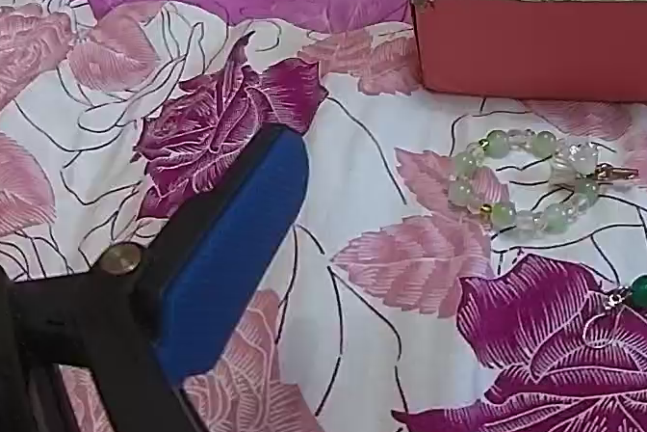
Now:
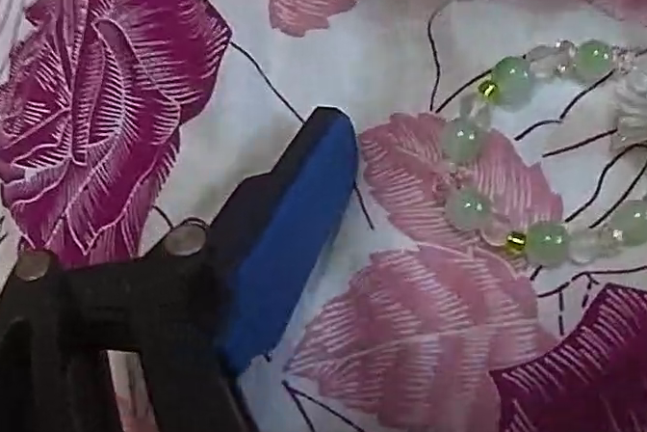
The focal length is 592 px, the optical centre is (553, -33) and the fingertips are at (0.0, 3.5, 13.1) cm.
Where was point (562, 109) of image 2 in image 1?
[524, 165]
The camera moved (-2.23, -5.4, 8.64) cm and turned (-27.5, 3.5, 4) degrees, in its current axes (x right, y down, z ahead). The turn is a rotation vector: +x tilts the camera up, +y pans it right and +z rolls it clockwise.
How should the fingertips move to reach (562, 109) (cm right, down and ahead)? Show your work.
Same point in image 1: (524, 165)
Lens distortion: small
With the camera's turn undone = (524, 165) rotated by (27.5, -3.5, -4) degrees = (492, -124)
Shift in y = -124 - 109 = -233 px
Pixels from centre = -124 - (-33) = -91 px
Depth = (focal length * move down - pixels from centre * move ahead) / shift = (592 * (-5.4) - (-91) * 8.64) / (-233) = (-3196.8 - (-786.24)) / (-233) = -2410.56 / (-233) = 10.3 cm
Right of the camera = (x - centre x) * depth / focal length = (562 - 553) * 10.3 / 592 = 0.2 cm
Down from the camera = (y - centre y) * depth / focal length = (109 - (-33)) * 10.3 / 592 = 2.5 cm
Offset = (right, down, depth) - fingertips = (0.2, 2.5, 10.3) - (0.0, 3.5, 13.1) = (0.2, -1.0, -2.8) cm
If I closed now, would that point be between the fingertips? maybe
